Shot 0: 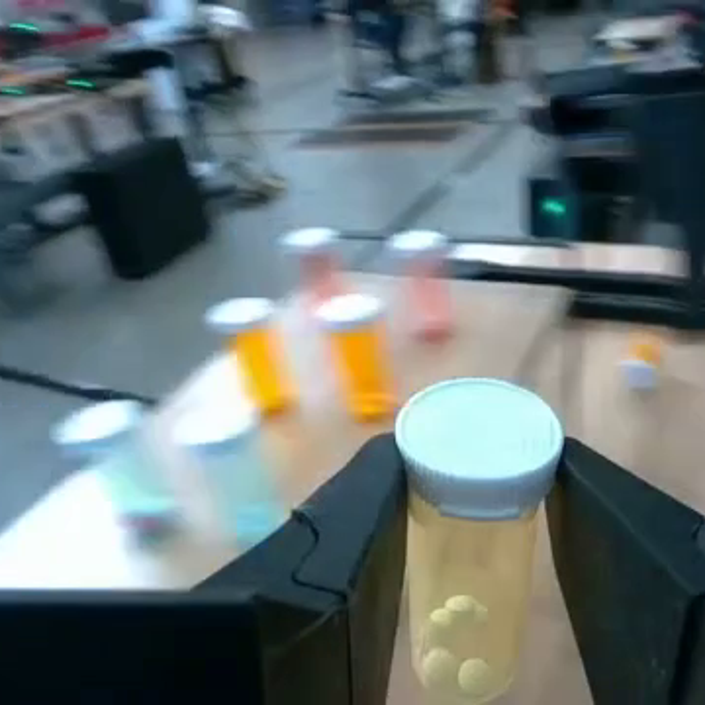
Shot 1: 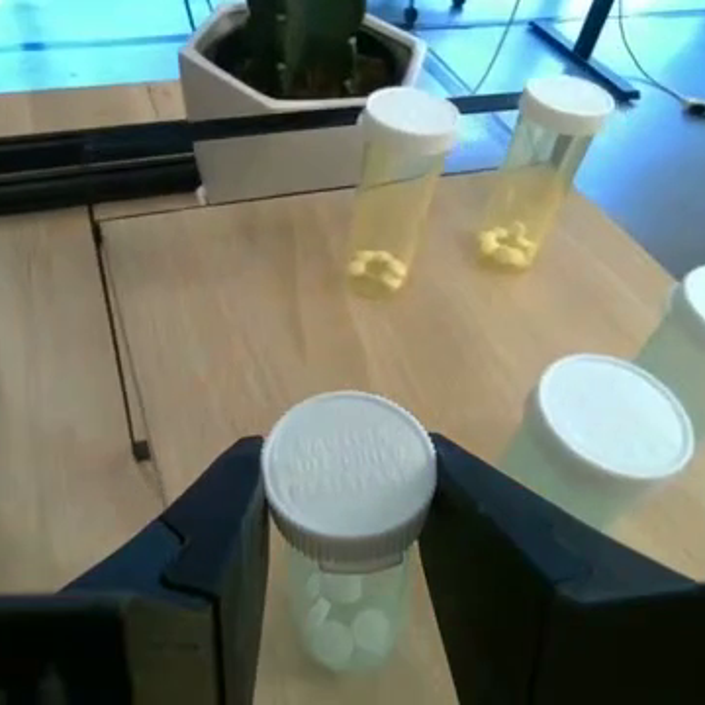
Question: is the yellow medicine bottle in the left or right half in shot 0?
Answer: Left.

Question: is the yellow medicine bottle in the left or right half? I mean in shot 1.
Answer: Right.

